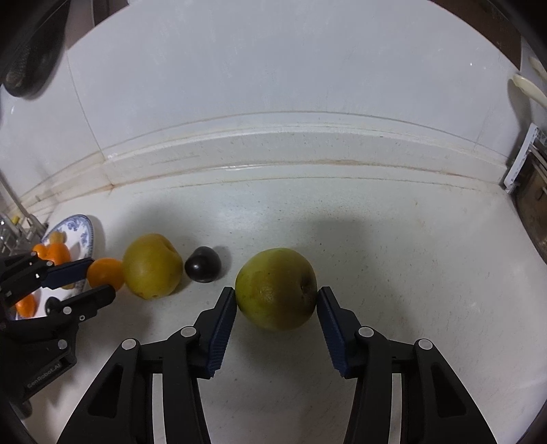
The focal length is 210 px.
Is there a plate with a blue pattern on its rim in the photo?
Yes, a plate with a blue-patterned rim is visible on the left.
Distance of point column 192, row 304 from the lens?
Approx. 0.146 meters
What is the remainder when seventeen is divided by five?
Two
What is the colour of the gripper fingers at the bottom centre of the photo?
The gripper fingers are black.
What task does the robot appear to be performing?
Picking up a round fruit
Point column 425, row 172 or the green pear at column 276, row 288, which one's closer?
The green pear at column 276, row 288
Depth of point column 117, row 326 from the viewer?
Approx. 0.130 meters
